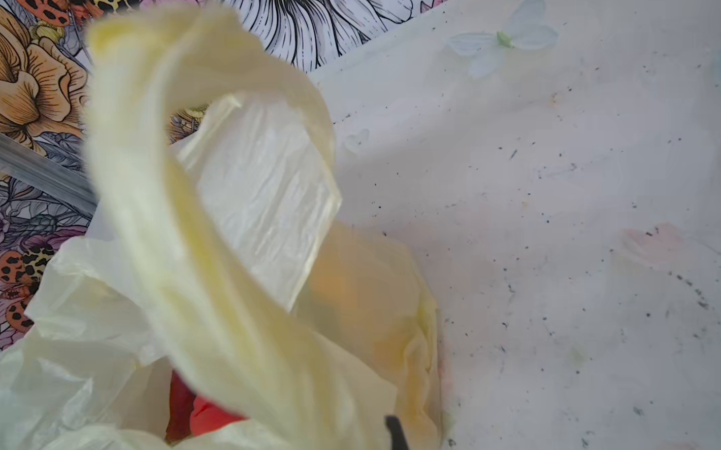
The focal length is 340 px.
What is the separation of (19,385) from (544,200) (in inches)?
13.76

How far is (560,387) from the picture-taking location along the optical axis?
0.683 feet

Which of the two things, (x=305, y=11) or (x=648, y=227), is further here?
(x=305, y=11)

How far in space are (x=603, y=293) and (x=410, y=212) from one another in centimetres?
16.7

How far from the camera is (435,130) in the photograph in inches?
14.14

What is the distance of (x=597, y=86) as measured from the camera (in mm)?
290

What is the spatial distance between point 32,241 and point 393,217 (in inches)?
28.35

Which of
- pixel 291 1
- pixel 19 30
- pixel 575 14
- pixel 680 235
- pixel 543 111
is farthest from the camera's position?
pixel 19 30

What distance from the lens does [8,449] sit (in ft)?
0.564

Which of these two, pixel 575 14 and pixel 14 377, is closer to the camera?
pixel 14 377

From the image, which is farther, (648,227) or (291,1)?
(291,1)

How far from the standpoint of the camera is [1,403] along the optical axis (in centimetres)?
17.9

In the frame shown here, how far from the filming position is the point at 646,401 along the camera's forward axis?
0.607ft

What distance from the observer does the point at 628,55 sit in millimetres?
288

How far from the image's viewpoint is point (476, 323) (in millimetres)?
251

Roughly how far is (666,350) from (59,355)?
0.350 metres

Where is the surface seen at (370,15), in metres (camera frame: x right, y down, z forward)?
(0.015, -0.266, 0.479)

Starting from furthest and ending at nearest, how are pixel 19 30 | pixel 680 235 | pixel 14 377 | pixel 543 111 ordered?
1. pixel 19 30
2. pixel 543 111
3. pixel 680 235
4. pixel 14 377

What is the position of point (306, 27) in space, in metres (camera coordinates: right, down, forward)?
(-0.073, -0.255, 0.491)

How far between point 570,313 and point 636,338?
0.124 ft

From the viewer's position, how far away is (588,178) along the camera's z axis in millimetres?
258

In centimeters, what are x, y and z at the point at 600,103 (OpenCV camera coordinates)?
(20.3, -9.6, 28.2)

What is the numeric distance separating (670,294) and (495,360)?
0.115 m
